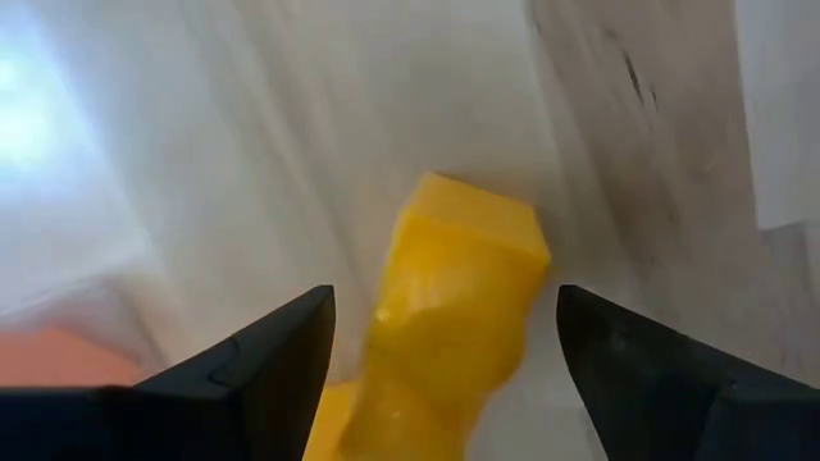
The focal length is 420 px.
Fingertips: closer than 40 mm to the yellow block at x=455, y=307? Return a boolean.

true

